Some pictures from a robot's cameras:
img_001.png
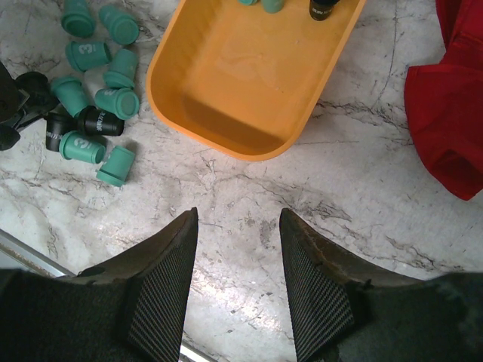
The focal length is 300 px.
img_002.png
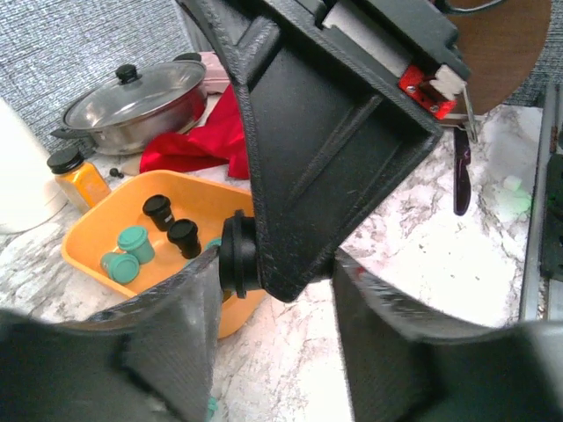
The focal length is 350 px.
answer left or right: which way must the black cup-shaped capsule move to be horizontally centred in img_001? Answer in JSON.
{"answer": "right"}
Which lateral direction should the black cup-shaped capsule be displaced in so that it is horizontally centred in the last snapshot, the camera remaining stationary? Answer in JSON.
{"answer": "right"}
